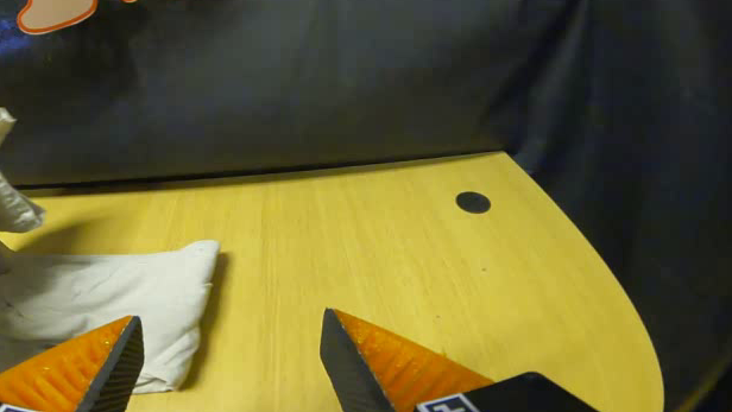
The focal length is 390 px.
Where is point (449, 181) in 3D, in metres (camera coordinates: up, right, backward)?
(0.044, 0.148, -0.658)

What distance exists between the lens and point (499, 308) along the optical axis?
0.438 metres

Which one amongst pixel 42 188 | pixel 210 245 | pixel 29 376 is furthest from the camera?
pixel 42 188

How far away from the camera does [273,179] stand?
24.63 inches

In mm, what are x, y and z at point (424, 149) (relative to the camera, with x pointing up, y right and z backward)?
(105, 104, -647)

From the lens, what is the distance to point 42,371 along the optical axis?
0.079 metres

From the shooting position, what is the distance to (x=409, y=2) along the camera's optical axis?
1.520 ft

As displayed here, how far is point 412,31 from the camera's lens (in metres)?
0.488

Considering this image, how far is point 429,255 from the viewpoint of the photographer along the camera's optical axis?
513 mm

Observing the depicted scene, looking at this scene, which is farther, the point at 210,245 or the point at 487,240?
the point at 487,240

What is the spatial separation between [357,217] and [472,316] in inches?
9.37

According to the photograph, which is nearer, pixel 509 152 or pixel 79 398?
pixel 79 398

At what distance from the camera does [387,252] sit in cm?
51.2

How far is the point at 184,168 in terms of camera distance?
54.8 cm

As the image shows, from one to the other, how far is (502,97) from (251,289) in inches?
20.05

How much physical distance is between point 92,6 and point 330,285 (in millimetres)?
511

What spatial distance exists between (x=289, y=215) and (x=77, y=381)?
481 mm

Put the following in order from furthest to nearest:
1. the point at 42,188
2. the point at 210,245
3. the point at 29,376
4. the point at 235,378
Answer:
1. the point at 42,188
2. the point at 210,245
3. the point at 235,378
4. the point at 29,376

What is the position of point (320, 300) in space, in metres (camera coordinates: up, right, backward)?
(-0.125, -0.047, -0.434)

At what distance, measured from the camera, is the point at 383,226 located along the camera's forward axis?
1.824 ft

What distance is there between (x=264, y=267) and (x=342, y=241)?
11.5 centimetres

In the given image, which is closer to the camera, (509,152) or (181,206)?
(181,206)

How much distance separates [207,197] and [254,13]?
1.093 feet
